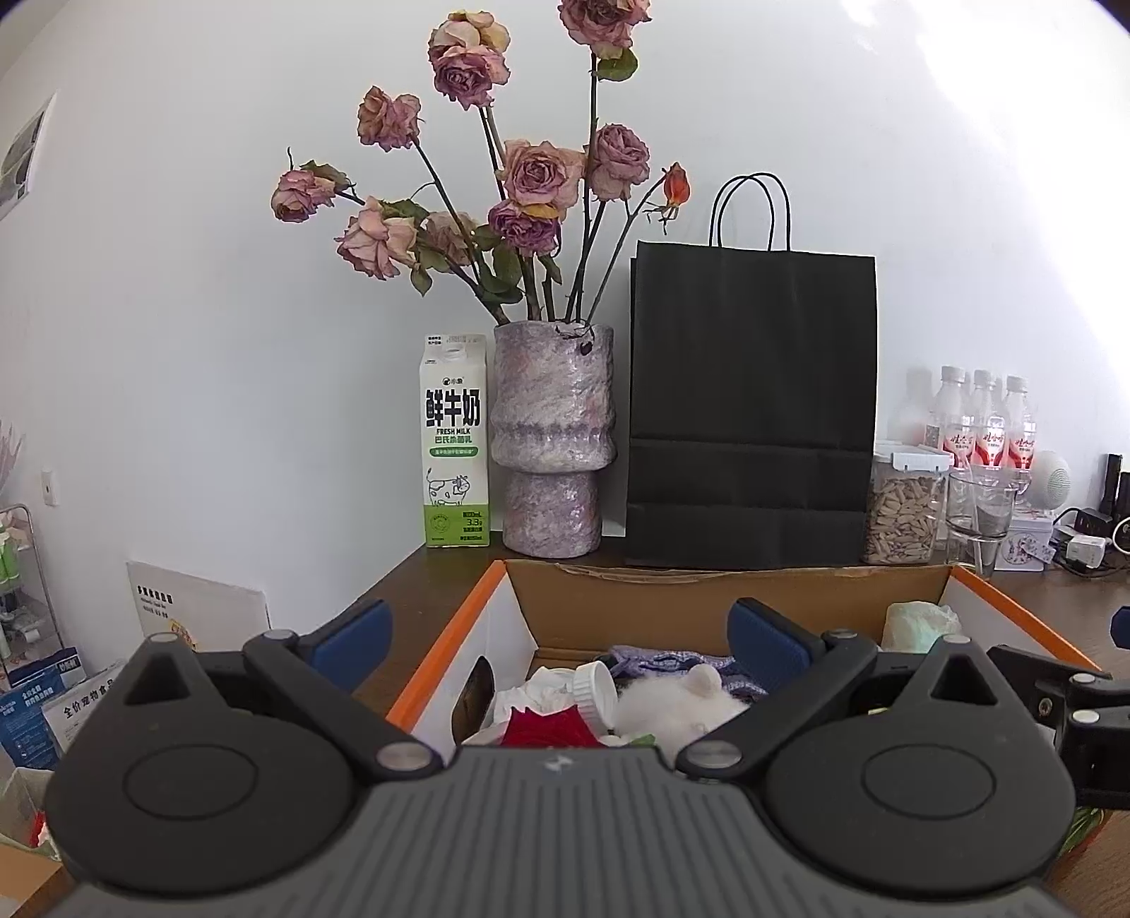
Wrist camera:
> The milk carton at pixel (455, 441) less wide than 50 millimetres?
No
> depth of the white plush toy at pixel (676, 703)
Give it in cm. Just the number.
18.3
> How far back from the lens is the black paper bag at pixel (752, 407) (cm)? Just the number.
49.8
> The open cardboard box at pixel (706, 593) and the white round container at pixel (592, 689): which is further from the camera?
open cardboard box
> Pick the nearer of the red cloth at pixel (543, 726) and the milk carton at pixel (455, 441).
red cloth
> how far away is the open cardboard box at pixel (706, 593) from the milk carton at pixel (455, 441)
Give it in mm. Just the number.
333
